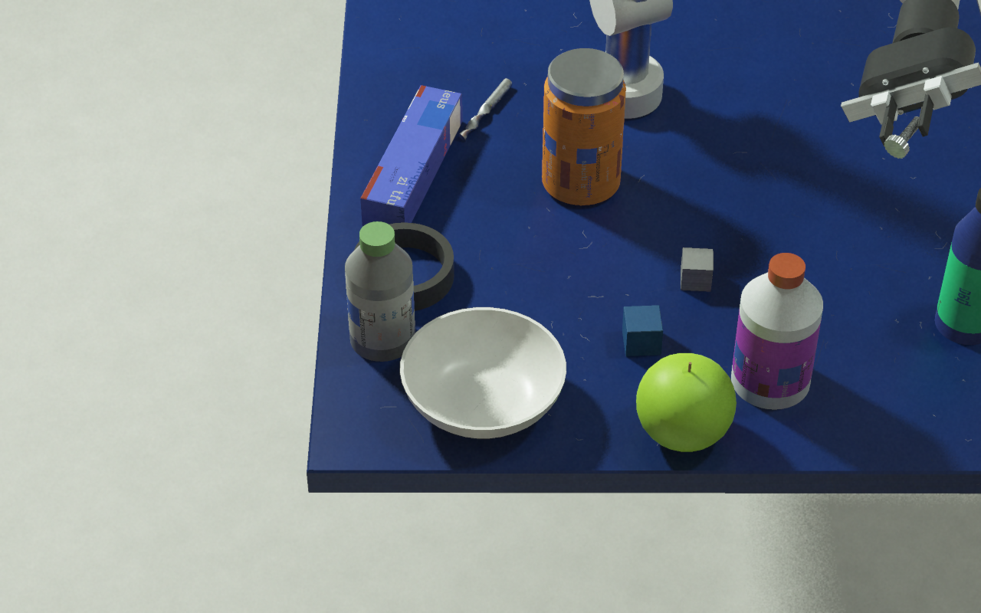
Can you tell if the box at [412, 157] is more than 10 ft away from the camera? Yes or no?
no
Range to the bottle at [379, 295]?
5.8 ft
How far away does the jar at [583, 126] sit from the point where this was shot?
6.2 ft
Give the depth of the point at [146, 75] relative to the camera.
11.5 ft
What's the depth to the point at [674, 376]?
5.6 ft
